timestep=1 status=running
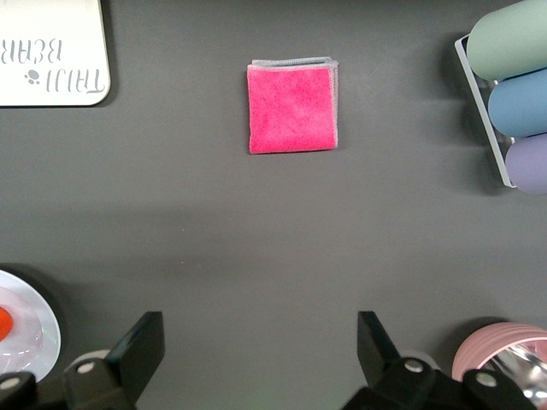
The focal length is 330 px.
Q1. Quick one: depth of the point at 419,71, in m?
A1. 0.447 m

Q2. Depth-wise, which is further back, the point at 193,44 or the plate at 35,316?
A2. the plate at 35,316

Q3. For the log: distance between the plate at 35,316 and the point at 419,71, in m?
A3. 0.673 m

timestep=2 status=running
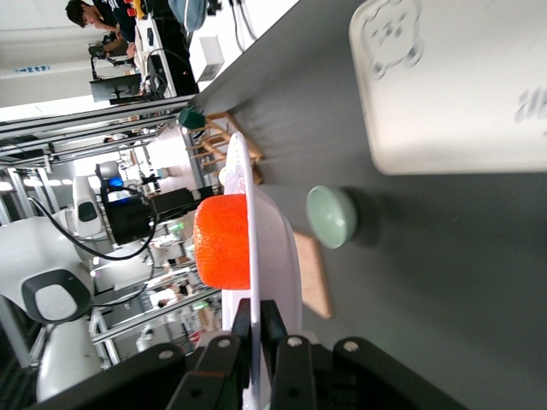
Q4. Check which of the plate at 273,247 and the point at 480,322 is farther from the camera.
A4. the point at 480,322

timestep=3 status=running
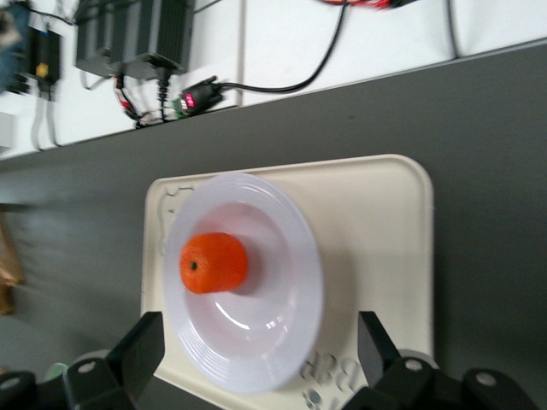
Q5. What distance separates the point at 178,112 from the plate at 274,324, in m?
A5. 0.311 m

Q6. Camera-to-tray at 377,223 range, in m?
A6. 0.293 m

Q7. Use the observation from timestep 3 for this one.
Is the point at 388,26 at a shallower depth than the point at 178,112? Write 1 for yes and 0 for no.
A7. 1

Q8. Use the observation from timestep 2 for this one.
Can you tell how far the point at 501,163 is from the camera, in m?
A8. 0.390 m

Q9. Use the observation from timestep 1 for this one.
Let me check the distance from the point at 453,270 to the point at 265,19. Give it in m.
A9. 0.457 m

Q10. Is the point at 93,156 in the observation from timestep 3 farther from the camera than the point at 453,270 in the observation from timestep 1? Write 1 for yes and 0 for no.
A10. 1

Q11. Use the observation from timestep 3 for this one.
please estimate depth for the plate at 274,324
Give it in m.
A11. 0.346 m

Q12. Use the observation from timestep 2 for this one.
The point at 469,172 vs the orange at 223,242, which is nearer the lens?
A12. the orange at 223,242

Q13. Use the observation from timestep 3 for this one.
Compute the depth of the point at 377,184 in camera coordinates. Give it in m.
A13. 0.295 m

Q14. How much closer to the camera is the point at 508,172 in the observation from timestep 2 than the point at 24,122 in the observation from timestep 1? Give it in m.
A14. 0.069 m

